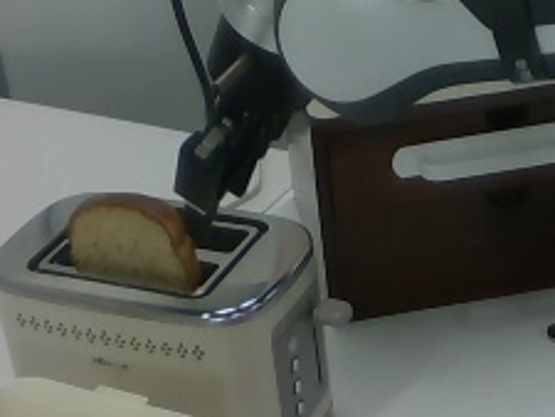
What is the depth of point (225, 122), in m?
0.969
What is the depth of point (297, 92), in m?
0.951
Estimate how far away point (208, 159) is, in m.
0.956
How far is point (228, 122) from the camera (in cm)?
96.9
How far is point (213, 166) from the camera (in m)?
0.955
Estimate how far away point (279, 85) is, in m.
0.940
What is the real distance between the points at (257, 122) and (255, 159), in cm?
7.9
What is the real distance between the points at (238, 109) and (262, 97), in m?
0.020
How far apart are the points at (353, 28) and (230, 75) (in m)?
0.209
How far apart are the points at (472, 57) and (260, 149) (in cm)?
33.9
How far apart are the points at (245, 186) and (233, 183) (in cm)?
1.0
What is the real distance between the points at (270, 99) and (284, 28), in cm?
17.4
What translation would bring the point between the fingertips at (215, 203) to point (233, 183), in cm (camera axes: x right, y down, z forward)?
1.1, -1.5, 1.5
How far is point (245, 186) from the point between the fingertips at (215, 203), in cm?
2.6
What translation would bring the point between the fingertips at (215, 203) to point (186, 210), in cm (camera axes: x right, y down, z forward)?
-1.7, 0.7, -3.6
